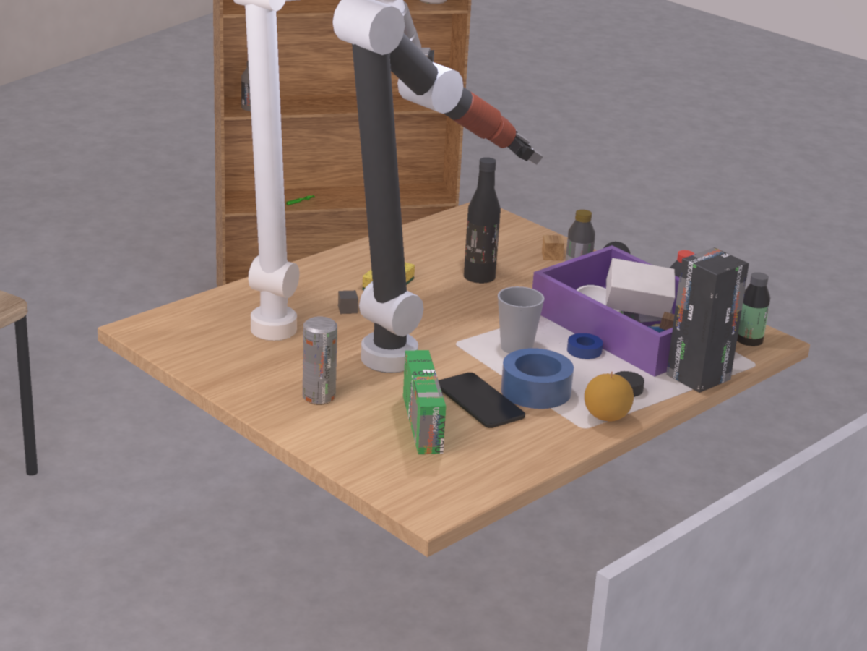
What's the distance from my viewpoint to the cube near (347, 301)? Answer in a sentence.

The camera sees the cube near (347, 301) at a depth of 2.78 m.

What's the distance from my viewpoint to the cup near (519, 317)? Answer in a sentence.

The camera sees the cup near (519, 317) at a depth of 2.64 m.

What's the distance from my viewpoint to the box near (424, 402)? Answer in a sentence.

The camera sees the box near (424, 402) at a depth of 2.36 m.

